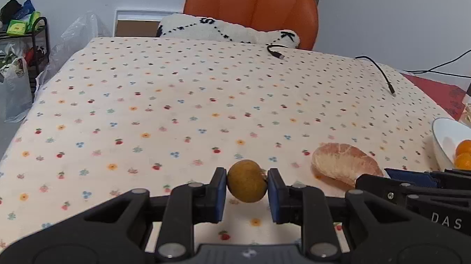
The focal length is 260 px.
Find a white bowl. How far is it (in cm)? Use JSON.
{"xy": [449, 132], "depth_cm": 31.6}
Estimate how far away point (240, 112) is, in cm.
29.5
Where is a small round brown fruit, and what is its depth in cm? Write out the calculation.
Location: (246, 179)
Endpoints: (238, 161), (253, 202)
Apparent size = sqrt((253 - 238)^2 + (202 - 161)^2) = 44 px
Physical size: about 2.6 cm
Distance from the camera = focal length * physical size / apparent size = 260 * 2.6 / 44 = 15.4 cm
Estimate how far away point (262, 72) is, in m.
0.407
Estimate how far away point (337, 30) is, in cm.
156.5
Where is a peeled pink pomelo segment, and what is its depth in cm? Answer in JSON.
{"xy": [343, 162], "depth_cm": 20.9}
